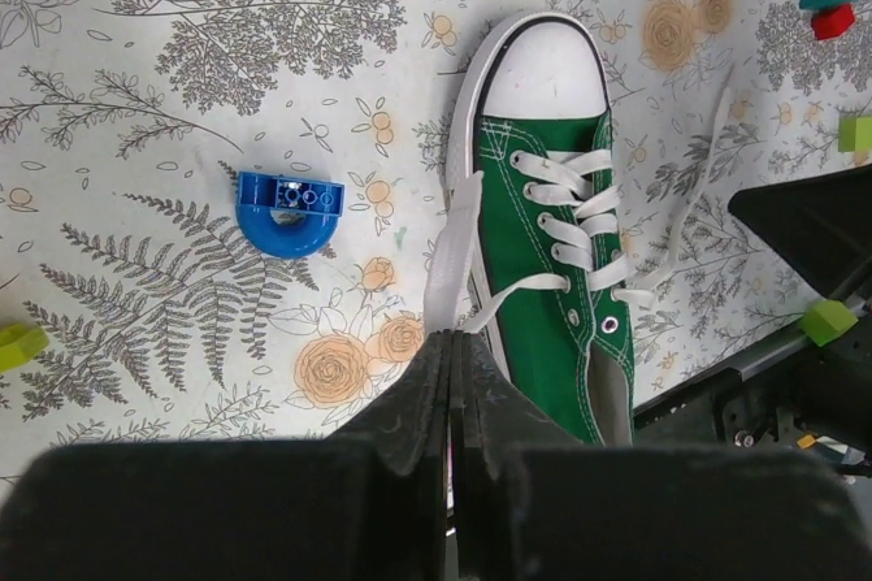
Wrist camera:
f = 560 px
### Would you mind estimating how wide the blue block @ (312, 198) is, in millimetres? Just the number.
47

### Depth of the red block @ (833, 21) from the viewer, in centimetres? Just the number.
39.0

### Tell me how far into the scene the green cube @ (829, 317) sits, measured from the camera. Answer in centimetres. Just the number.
43.2

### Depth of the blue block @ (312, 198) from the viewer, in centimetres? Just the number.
26.7

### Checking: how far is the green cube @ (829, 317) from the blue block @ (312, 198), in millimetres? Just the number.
399

